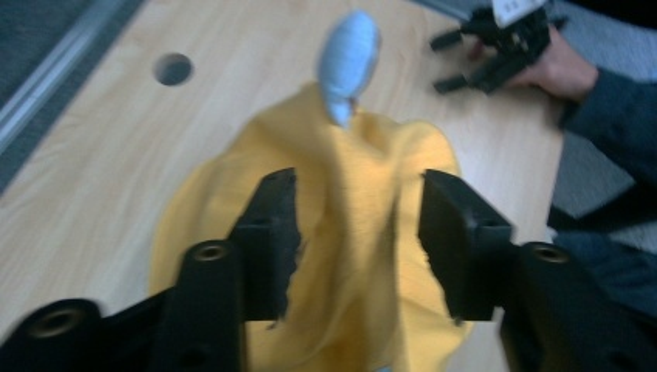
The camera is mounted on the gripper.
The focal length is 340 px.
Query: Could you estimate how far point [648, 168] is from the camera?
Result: ~421 mm
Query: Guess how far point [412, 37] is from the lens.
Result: ~481 mm
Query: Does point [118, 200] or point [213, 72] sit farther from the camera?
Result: point [213, 72]
